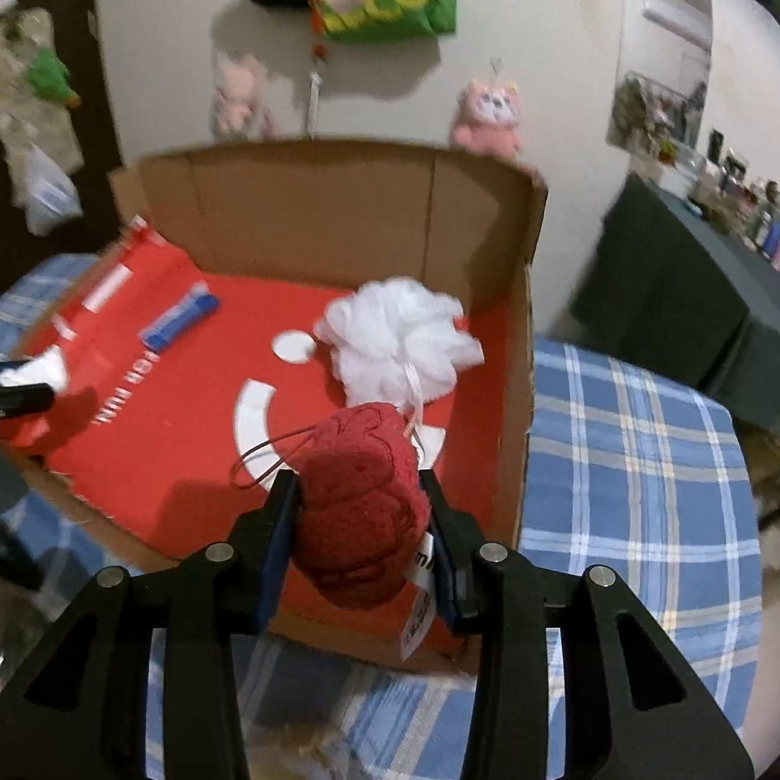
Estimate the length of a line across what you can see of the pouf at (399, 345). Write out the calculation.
True size: about 8.2 cm
Endpoints: (370, 282), (427, 403)
Size in pixels = sqrt((427 - 370)^2 + (403 - 282)^2) = 134 px
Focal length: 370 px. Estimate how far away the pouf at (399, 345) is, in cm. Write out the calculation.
Distance = focal length * true size / size in pixels = 370 * 8.2 / 134 = 22.6 cm
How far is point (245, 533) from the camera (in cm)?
8.2
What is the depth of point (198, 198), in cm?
29.5
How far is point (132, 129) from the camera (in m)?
1.05
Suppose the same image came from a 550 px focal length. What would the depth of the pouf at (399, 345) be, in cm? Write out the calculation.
Distance = focal length * true size / size in pixels = 550 * 8.2 / 134 = 33.7 cm
